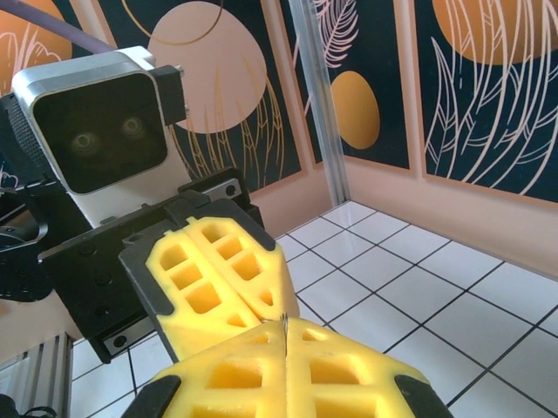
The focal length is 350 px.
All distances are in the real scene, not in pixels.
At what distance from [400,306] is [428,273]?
9.0 centimetres

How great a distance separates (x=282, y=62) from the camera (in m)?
0.778

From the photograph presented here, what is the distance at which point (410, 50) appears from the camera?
589mm

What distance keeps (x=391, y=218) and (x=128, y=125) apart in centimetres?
72.1

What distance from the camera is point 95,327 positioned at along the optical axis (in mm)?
151

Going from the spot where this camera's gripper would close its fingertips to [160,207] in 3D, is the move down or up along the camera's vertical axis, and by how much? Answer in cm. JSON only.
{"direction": "up", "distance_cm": 3.7}

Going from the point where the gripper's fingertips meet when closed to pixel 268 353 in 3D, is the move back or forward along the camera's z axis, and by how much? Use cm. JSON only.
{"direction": "back", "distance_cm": 2.1}

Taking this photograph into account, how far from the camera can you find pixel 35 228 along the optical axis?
0.768ft

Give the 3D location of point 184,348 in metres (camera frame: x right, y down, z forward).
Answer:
(-0.030, 0.044, 0.110)

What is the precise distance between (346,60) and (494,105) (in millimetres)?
332

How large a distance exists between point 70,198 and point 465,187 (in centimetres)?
60.8

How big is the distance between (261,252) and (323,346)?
5.9 cm

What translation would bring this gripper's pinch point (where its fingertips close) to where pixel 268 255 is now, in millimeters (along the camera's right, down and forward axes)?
(-6, -18, 35)

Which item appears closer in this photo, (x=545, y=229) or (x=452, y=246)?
(x=545, y=229)

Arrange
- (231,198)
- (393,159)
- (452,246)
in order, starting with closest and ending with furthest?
(231,198) → (452,246) → (393,159)

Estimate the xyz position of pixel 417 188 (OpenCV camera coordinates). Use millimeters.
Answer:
(288, -50, 714)

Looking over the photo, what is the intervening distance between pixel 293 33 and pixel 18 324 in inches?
32.79

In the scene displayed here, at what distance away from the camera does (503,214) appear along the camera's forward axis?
0.567 meters

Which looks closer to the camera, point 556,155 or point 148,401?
point 148,401

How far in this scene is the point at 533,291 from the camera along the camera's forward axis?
0.501 m

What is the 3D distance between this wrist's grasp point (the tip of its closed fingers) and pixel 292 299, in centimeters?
3.2

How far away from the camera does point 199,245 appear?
0.433ft

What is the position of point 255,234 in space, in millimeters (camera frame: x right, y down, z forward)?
(-9, 9, 137)

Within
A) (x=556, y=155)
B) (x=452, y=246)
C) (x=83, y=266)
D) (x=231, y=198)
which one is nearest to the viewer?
(x=83, y=266)

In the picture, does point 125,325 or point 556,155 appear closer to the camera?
point 125,325

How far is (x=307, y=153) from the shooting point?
87.8cm

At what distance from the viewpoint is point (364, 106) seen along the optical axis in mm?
748
